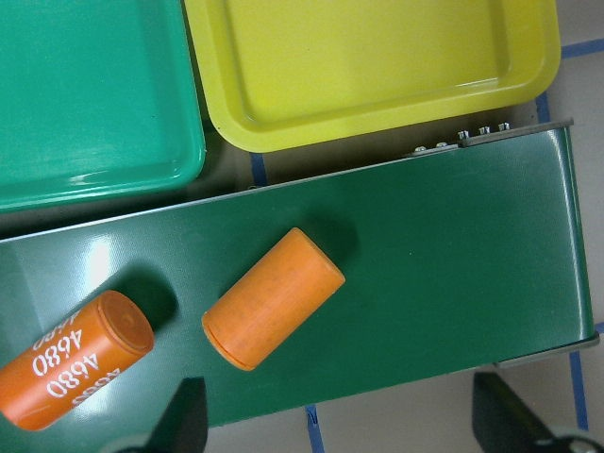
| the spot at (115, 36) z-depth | 12.7 inches |
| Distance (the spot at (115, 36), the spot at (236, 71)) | 3.6 inches |
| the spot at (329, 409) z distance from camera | 14.6 inches |
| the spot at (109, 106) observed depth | 12.9 inches |
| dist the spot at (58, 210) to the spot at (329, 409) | 10.7 inches |
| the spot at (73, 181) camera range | 12.9 inches |
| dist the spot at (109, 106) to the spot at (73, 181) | 2.5 inches |
